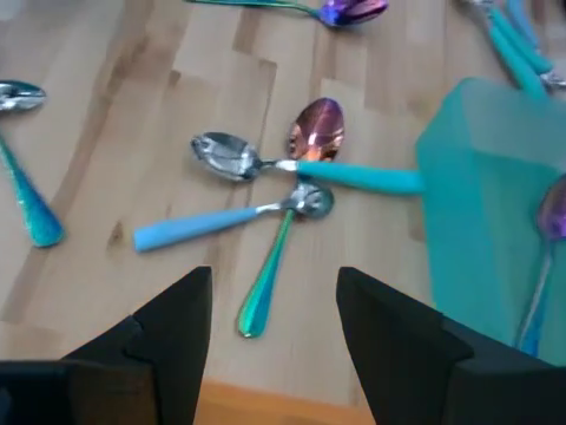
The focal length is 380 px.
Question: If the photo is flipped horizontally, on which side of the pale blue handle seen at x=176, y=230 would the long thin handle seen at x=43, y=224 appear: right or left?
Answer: Right.

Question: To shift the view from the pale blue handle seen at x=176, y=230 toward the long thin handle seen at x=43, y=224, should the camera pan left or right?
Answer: Left.

